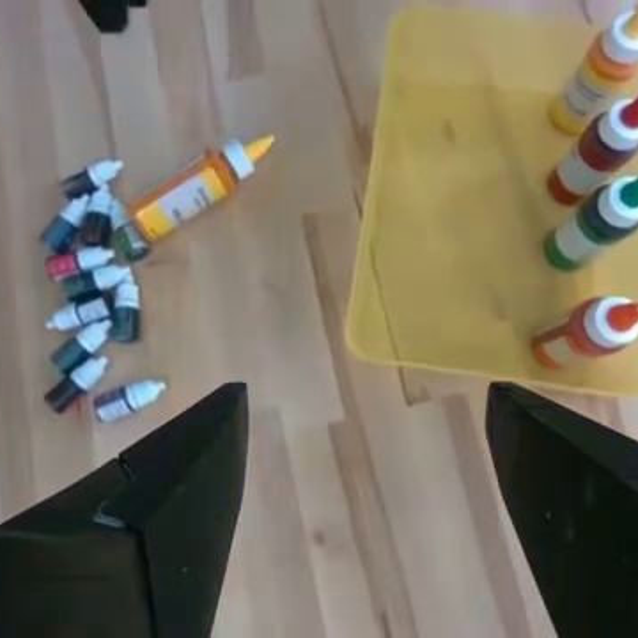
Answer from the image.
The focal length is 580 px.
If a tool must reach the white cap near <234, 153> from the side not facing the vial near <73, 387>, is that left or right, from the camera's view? right
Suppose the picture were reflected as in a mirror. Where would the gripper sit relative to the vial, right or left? left
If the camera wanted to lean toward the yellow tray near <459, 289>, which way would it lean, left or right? right
